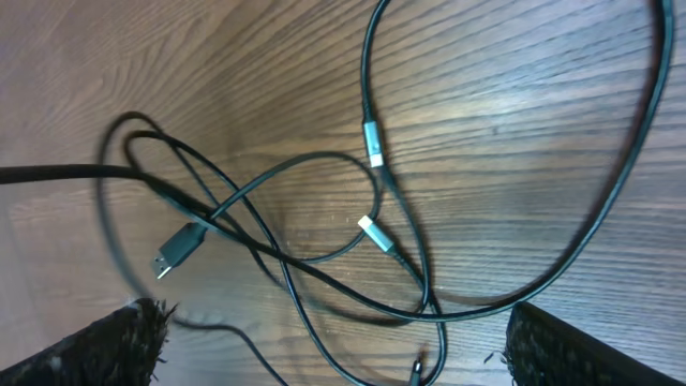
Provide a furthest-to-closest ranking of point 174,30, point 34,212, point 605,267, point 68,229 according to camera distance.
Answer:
point 34,212 > point 68,229 > point 174,30 > point 605,267

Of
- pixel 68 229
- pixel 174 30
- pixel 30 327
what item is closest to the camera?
pixel 174 30

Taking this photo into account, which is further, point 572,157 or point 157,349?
point 572,157

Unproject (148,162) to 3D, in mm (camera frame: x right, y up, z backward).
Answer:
(-211, 32, -382)

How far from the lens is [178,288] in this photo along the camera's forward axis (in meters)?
0.40

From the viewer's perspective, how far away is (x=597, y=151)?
0.571ft

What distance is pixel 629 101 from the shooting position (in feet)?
0.54

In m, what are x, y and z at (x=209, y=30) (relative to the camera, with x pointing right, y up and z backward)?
(-0.112, 0.138, -0.297)

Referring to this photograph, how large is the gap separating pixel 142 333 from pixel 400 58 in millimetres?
197

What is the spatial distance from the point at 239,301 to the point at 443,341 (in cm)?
20.3

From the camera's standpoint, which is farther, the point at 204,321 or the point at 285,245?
the point at 204,321

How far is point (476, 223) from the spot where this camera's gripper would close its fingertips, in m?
0.14

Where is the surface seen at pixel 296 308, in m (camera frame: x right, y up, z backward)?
(-0.038, -0.103, -0.306)

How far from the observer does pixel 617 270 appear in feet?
0.59

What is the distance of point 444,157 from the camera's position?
0.21 metres

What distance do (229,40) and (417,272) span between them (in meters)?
0.24

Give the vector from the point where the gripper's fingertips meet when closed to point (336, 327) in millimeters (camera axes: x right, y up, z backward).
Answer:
(-3, -77, -192)

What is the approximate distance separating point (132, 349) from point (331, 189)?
0.626 feet

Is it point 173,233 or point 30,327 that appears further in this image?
point 30,327

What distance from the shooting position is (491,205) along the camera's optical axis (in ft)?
0.67

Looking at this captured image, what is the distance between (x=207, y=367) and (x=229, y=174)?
9.44 inches

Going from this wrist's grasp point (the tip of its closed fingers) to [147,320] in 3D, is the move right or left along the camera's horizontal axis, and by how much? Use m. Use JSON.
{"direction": "left", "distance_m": 0.048}

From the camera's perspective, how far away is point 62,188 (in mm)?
513

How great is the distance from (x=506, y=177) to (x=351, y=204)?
0.348 feet

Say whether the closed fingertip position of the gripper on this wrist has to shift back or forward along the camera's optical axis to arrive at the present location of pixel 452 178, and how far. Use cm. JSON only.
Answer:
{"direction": "forward", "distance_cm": 11.9}

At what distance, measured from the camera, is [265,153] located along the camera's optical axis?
29.0 centimetres

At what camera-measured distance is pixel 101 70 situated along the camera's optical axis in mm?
398
